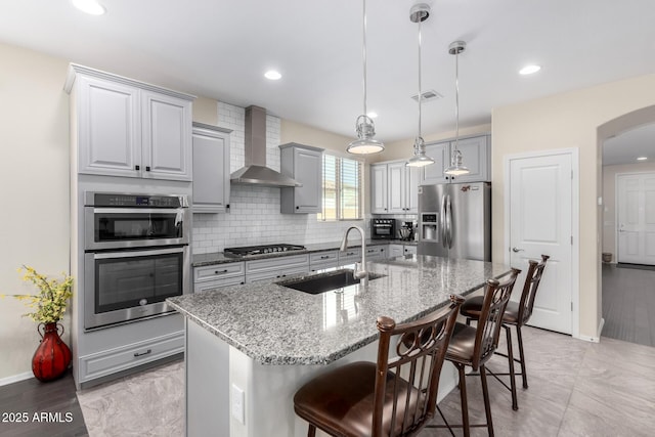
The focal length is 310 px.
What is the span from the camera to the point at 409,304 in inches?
61.6

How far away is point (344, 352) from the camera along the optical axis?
3.48 feet

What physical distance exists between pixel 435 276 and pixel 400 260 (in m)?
0.77

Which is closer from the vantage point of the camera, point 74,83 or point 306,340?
point 306,340

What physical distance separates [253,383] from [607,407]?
2649 mm

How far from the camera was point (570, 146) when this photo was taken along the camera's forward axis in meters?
3.49

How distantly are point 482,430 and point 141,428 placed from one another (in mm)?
2222

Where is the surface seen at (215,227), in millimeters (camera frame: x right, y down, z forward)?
(-1380, 113, 3795)

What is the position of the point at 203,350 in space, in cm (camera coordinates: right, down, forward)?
(-61, 65, 151)

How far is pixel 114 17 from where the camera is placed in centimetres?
219

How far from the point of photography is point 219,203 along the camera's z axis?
139 inches

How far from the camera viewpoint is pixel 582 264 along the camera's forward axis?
3.46 meters

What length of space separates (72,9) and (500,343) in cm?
471

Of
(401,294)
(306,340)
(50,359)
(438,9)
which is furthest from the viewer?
(50,359)

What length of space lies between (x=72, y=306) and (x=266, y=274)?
1.77m

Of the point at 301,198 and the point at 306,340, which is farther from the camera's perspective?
the point at 301,198

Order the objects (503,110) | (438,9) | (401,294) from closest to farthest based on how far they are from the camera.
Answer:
(401,294) < (438,9) < (503,110)

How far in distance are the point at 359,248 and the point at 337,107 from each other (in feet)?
6.79

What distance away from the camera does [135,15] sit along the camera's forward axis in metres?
2.17

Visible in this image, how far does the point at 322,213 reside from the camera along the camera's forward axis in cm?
505

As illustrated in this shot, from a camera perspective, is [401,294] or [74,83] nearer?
[401,294]

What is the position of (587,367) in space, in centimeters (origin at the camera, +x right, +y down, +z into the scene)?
(237, 136, 281)

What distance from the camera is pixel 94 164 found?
2.48 m
